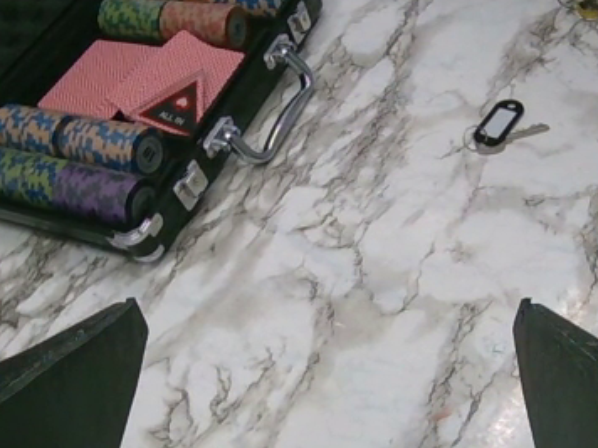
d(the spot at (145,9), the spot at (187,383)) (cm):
34.6
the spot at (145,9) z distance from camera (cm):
58.8
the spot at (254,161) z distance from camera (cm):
49.0
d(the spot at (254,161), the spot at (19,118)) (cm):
19.2
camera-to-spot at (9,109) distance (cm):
53.7
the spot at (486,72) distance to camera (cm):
49.6
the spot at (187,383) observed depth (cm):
40.0
